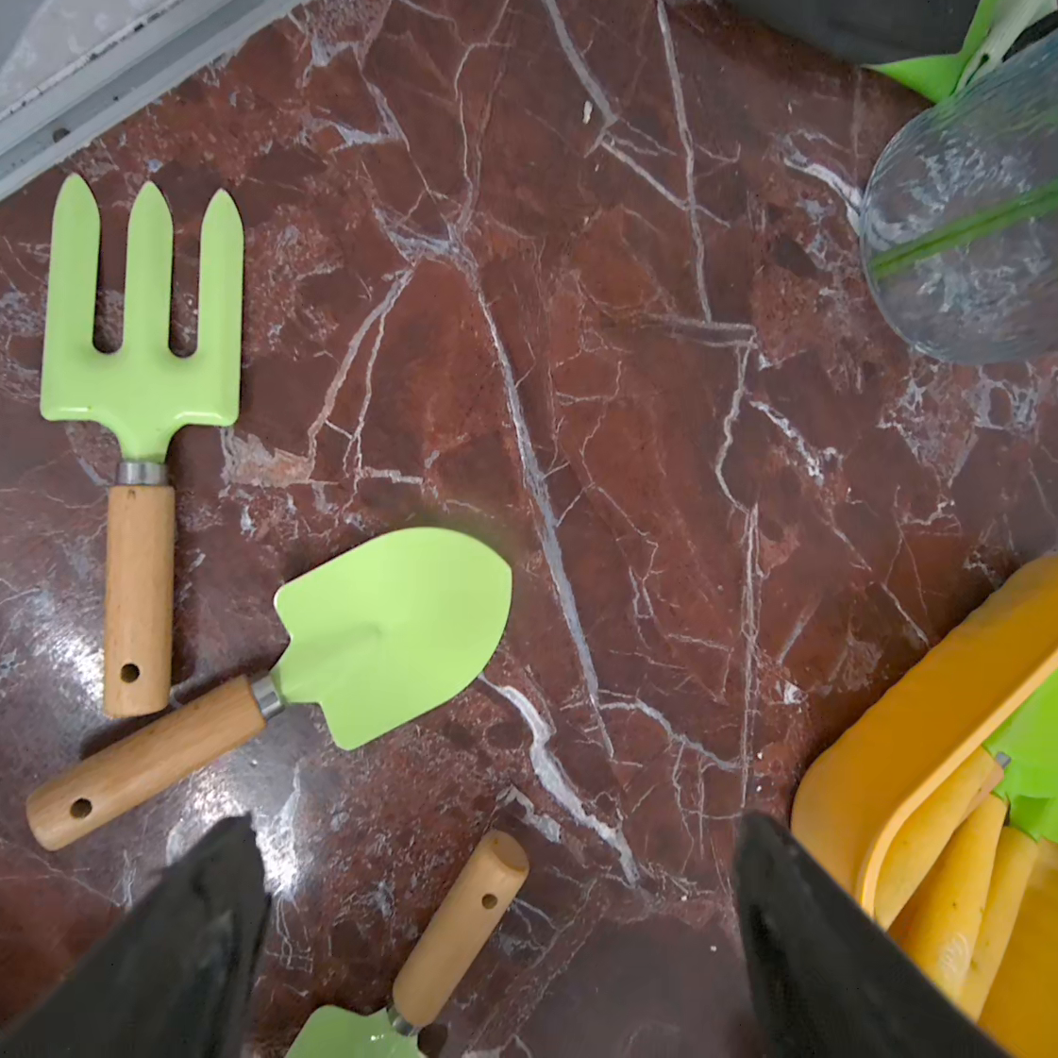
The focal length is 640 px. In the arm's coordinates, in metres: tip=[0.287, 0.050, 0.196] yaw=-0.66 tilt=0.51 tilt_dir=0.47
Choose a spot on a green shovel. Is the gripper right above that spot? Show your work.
Green shovel: pixel (394, 615)
Going straight down, the gripper lands at: (396, 609)
Offset right in the picture: about 0.000 m
Offset up in the picture: about -0.003 m
Picture right, in the arm's axes = (cos(yaw), sin(yaw)) = (cos(-0.66), sin(-0.66)) = (0.790, -0.613)
Picture up, in the arm's axes = (-sin(yaw), cos(yaw)) = (0.613, 0.790)
Move = offset right * picture right + offset up * picture up = 0.000 * (0.790, -0.613) + (-0.003) * (0.613, 0.790) = (-0.002, -0.002) m
Goal = tip + move = (0.287, 0.050) + (-0.002, -0.002) = (0.285, 0.048) m
Length of the move = sqrt((-0.002)^2 + (-0.002)^2) = 0.003 m
Lined up (within 0.02 m)? 0.003 < 0.02, so yes
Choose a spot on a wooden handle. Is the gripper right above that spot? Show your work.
Wooden handle: pixel (218, 721)
Going straight down, the gripper lands at: (396, 609)
Offset right in the picture: about -0.069 m
Offset up in the picture: about -0.035 m
Picture right, in the arm's axes = (cos(yaw), sin(yaw)) = (cos(-0.66), sin(-0.66)) = (0.790, -0.613)
Picture up, in the arm's axes = (-sin(yaw), cos(yaw)) = (0.613, 0.790)
Move = offset right * picture right + offset up * picture up = -0.069 * (0.790, -0.613) + (-0.035) * (0.613, 0.790) = (-0.076, 0.015) m
Goal = tip + move = (0.287, 0.050) + (-0.076, 0.015) = (0.211, 0.065) m
Length of the move = sqrt((-0.076)^2 + 0.015^2) = 0.077 m
Lined up (within 0.02 m)? 0.077 >= 0.02, so no
